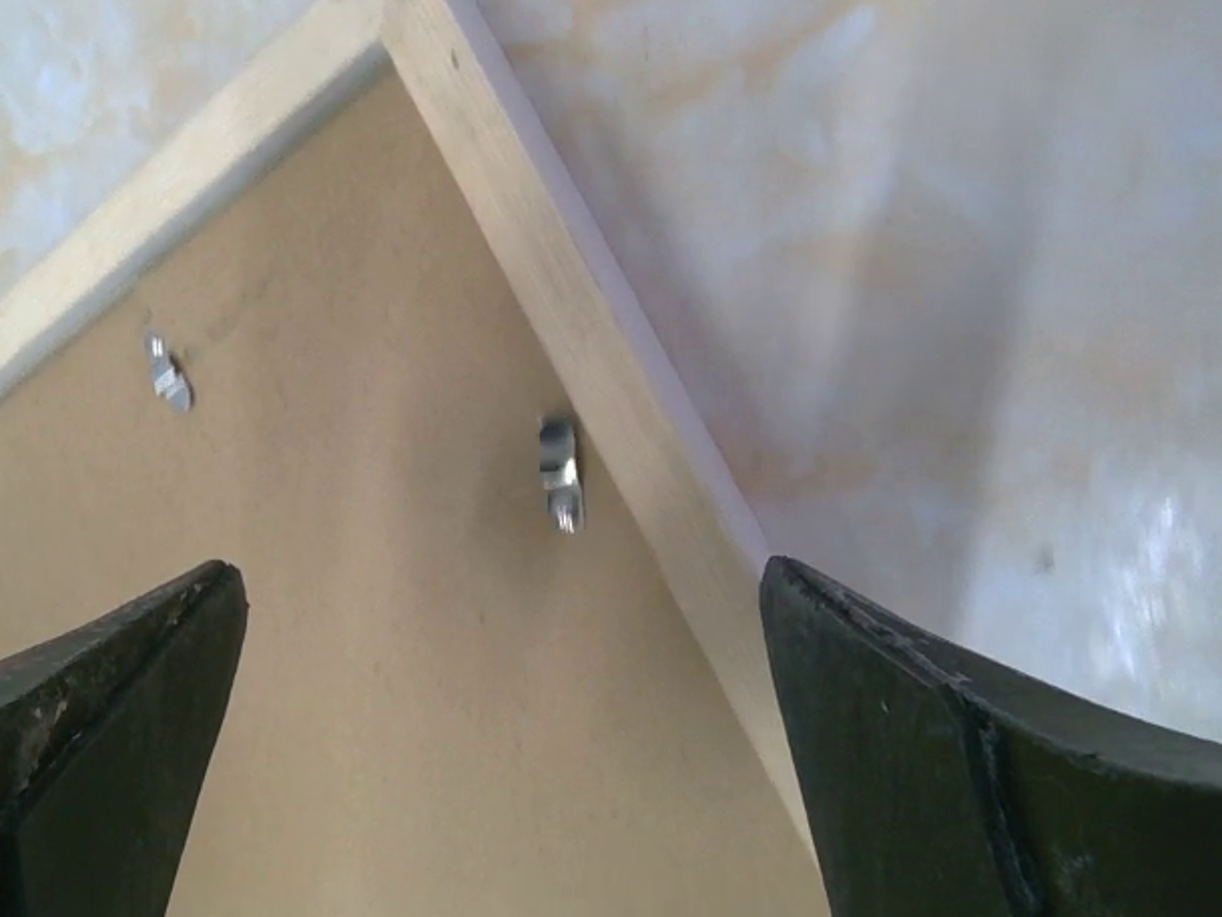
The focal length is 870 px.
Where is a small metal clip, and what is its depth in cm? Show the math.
Location: (562, 488)
Edges: (553, 417), (568, 533)
Apparent size = √((568 − 553)² + (533 − 417)²) = 117 px
Actual size ≈ 2.5 cm
Distance from the camera = focal length × actual size ÷ apparent size = 870 × 2.5 ÷ 117 = 18.6 cm
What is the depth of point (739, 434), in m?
0.168
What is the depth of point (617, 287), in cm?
17.4
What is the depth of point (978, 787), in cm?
8.1
